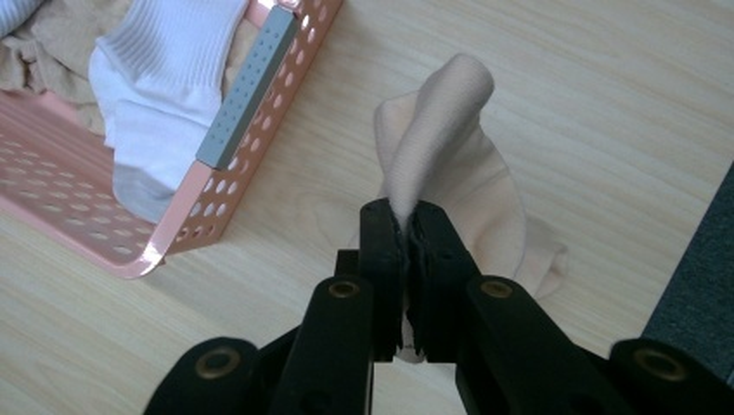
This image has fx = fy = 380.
Input: When you look at this picture and think about how far things are from the camera, which would you say is nearer, the beige sock near 438,130 or the pink plastic basket near 215,203?
Output: the beige sock
Input: Using depth, how far is the beige sock near 438,130 from the pink plastic basket near 215,203?
Output: 6.1 inches
Input: I need to know: is the surface at 395,82 over 5 inches from the camera?
Output: yes
Input: Which has the lower depth value, the surface at 149,116 or the surface at 669,308?
Output: the surface at 149,116
Input: Depth reading at the surface at 494,322?
Output: 2.5 inches
Input: How long would a straight line from the surface at 149,116 to the surface at 123,249 be?
Output: 3.8 inches
Input: How far back from the lens is the surface at 57,59?
Output: 9.7 inches
Input: Say how far the surface at 90,357 is from the surface at 395,82.
Output: 11.1 inches
